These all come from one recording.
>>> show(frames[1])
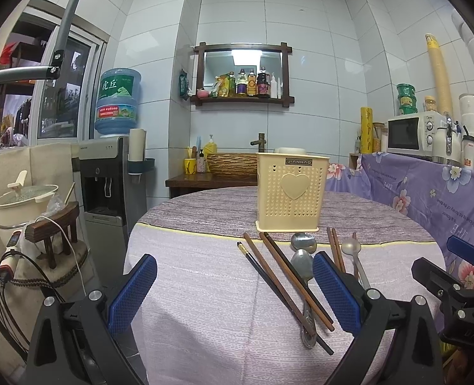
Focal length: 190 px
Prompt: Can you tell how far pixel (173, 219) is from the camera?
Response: Roughly 0.431 m.

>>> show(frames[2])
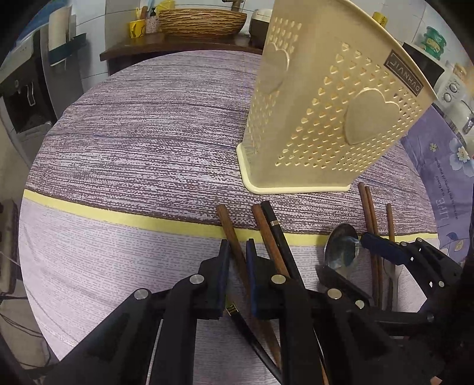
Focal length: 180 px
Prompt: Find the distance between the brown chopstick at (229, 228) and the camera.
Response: Roughly 0.133 m.

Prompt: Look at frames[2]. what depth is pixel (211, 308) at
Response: Roughly 0.063 m.

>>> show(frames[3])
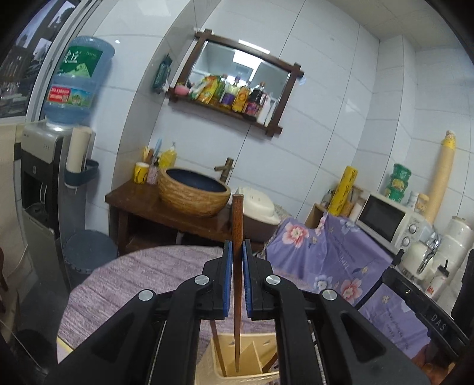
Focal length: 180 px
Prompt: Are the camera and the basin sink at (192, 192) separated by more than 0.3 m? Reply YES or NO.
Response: YES.

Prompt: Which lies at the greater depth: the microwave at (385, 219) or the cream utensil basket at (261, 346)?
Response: The microwave.

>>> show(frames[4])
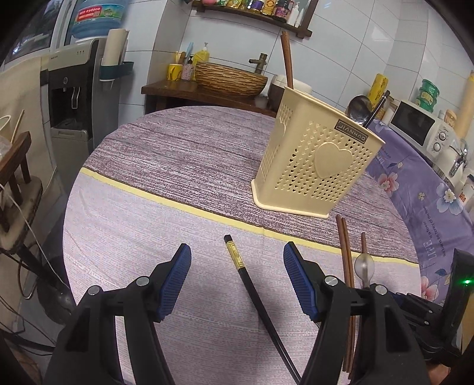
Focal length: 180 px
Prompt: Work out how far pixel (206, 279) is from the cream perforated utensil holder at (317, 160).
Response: Roughly 0.173 m.

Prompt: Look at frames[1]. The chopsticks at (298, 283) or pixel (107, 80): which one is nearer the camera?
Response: The chopsticks at (298, 283).

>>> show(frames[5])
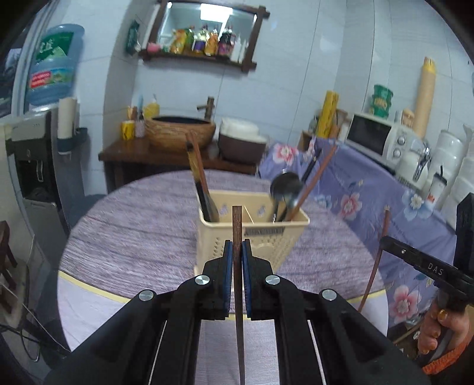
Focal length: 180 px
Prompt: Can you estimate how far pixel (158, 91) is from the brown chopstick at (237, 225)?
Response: Roughly 1.208 m.

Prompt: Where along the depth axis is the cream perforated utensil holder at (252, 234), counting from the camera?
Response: Roughly 0.207 m.

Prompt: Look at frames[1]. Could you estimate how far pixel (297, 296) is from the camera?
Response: Roughly 0.194 m.

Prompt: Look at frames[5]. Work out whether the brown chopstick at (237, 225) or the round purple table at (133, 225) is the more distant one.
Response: The round purple table.

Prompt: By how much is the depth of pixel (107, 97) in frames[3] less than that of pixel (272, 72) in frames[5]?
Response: 0.452 m.

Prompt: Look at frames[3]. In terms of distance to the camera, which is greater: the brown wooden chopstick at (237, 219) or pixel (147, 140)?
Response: Pixel (147, 140).

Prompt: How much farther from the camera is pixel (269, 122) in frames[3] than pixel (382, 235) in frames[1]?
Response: 0.743 m.

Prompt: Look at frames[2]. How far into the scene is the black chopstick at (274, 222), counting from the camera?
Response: Roughly 0.139 m.

